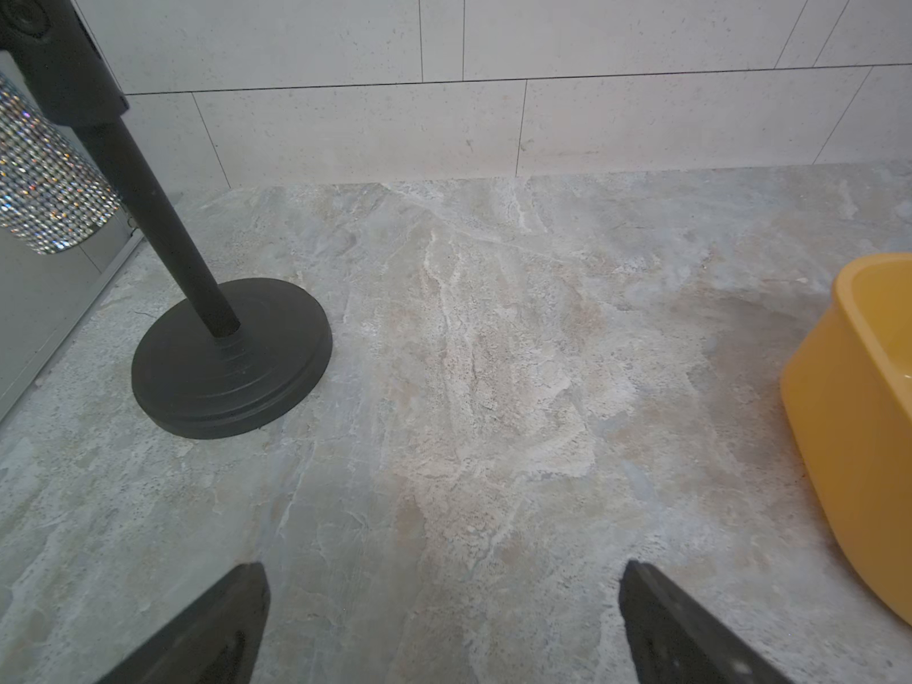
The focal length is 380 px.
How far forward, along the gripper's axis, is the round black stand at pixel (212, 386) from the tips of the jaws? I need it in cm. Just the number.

10.6

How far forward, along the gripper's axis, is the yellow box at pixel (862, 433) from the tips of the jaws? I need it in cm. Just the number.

5.7

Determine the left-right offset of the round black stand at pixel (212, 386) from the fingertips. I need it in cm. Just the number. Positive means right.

-12.1

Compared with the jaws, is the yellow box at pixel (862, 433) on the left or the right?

right

